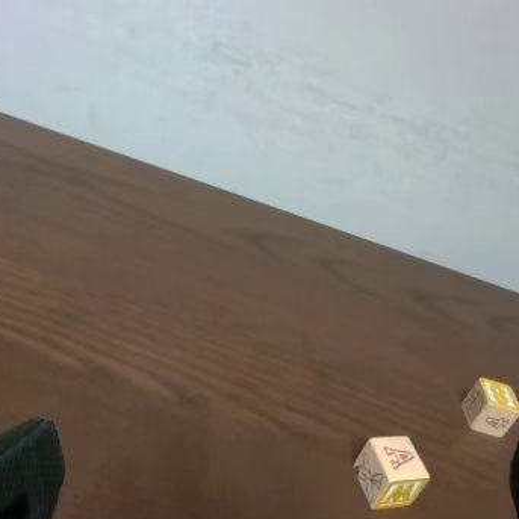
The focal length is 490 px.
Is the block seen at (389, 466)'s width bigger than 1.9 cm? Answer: Yes
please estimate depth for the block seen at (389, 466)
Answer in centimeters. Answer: 28.8
